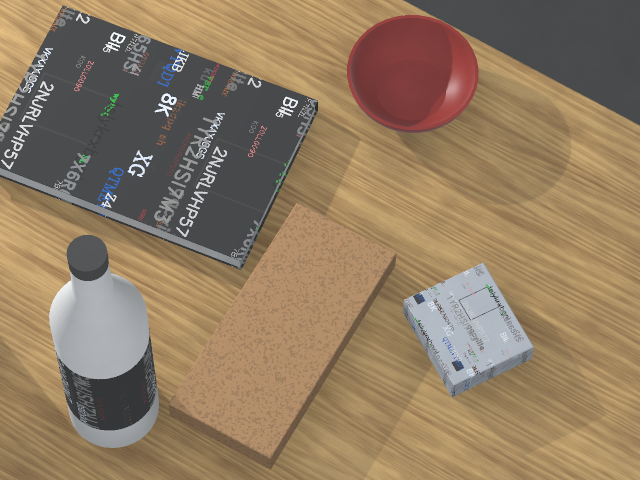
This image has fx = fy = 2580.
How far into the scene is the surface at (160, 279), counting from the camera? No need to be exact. It's roughly 2.2 m from the lens.
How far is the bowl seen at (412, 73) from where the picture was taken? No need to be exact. Roughly 2.3 m from the viewpoint.
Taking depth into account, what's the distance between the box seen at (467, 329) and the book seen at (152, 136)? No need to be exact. roughly 0.3 m
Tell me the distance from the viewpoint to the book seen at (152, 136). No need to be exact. 2.3 m, roughly.
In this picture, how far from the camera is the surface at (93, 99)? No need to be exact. I'd say 2.3 m.
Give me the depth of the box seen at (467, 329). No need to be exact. The depth is 2.2 m.
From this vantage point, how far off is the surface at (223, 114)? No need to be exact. The surface at (223, 114) sits about 2.3 m away.
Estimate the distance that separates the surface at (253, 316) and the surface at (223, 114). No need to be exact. 0.2 m or so.
